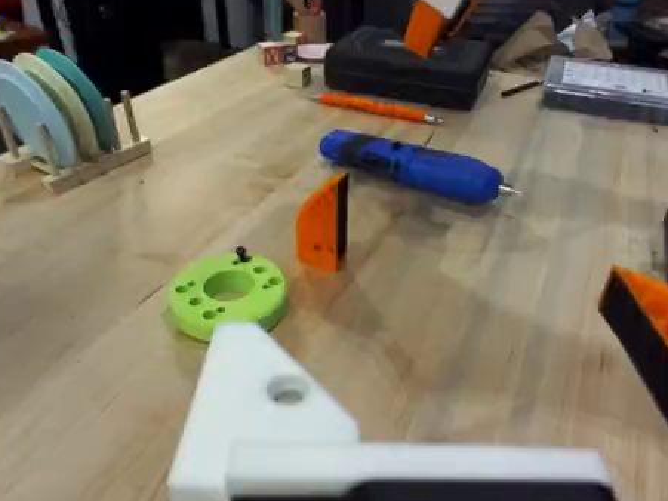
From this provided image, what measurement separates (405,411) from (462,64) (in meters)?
0.576

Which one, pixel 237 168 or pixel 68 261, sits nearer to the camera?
pixel 68 261

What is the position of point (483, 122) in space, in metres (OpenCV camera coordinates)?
(0.208, -0.178, 0.744)

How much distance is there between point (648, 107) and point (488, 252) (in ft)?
1.455

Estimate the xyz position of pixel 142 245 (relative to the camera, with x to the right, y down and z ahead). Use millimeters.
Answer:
(-170, -5, 490)

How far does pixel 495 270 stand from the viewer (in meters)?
0.466

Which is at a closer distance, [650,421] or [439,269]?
[650,421]

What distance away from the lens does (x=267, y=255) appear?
480mm

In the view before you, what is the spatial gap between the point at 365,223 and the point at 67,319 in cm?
26.8

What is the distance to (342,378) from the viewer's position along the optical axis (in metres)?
0.366

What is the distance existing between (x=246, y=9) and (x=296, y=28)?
1.592 m

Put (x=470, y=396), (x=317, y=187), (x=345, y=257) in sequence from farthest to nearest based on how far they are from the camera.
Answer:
(x=317, y=187), (x=345, y=257), (x=470, y=396)

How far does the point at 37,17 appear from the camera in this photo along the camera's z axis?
96.99 inches

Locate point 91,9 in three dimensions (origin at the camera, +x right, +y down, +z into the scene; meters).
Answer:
(-1.075, -1.068, 2.454)

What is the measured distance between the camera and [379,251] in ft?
1.597

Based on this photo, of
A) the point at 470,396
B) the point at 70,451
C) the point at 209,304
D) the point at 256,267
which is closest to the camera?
the point at 70,451

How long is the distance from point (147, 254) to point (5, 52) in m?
1.210

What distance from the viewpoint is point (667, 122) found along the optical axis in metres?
0.746

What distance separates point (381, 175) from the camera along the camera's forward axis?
0.588 meters

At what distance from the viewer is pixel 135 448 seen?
32.1 cm

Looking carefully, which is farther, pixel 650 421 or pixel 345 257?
pixel 345 257

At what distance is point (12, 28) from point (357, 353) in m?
1.510

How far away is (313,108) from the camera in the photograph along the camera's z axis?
0.771 m
